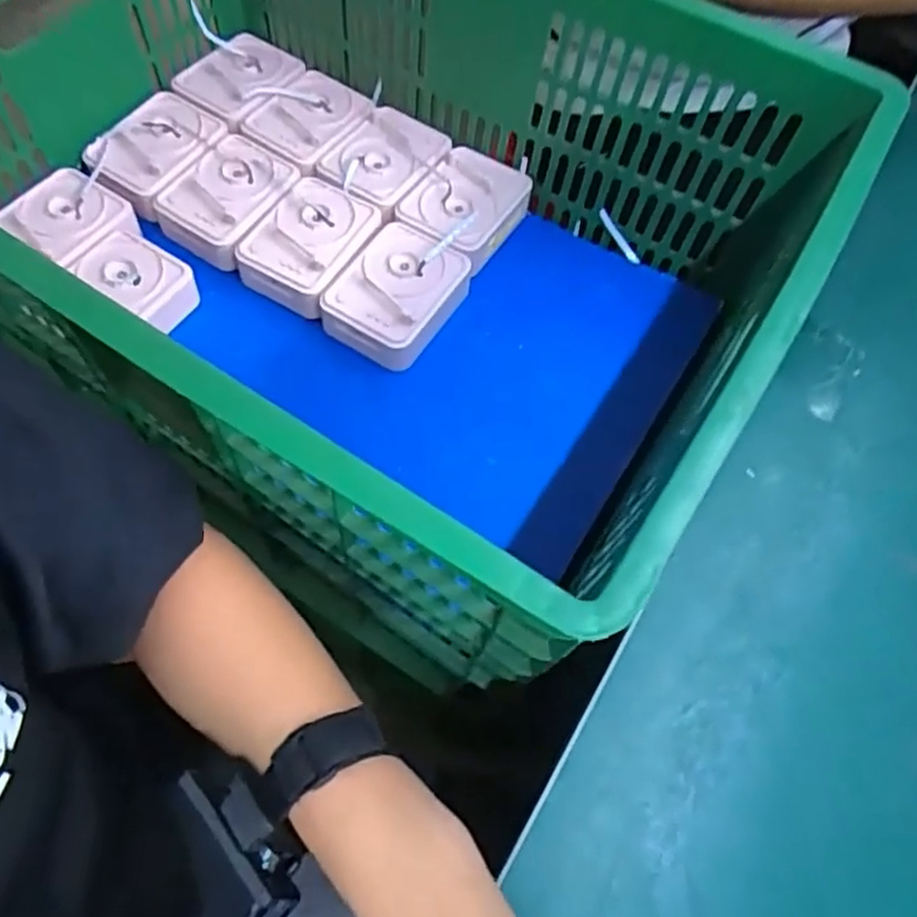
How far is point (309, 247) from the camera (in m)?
0.672
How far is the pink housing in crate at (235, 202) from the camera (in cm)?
71.8
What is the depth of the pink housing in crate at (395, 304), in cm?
66.7
